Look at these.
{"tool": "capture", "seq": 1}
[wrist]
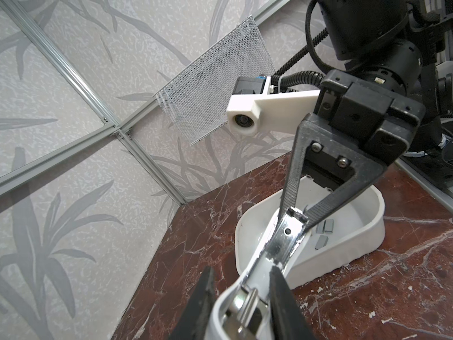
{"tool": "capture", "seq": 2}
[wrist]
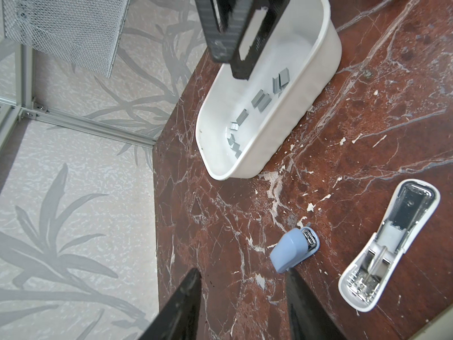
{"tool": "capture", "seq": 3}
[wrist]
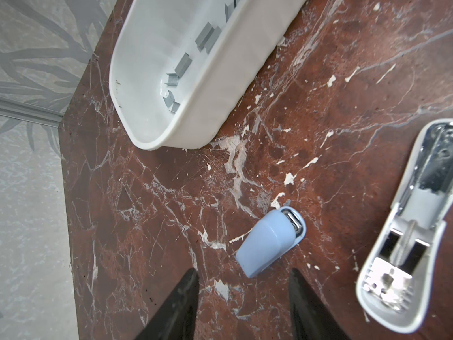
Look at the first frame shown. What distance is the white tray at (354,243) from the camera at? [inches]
9.6
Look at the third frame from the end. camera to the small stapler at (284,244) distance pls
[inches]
4.7
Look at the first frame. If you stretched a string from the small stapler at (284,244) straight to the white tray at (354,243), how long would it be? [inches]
7.6
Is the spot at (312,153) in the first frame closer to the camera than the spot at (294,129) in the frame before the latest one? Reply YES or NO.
YES
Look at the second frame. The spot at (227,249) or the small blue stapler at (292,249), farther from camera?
spot at (227,249)
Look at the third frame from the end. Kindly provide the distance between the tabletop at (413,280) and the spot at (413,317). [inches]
1.6
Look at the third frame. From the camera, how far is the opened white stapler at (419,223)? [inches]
3.8
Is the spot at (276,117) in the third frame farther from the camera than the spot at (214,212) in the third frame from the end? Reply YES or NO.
NO
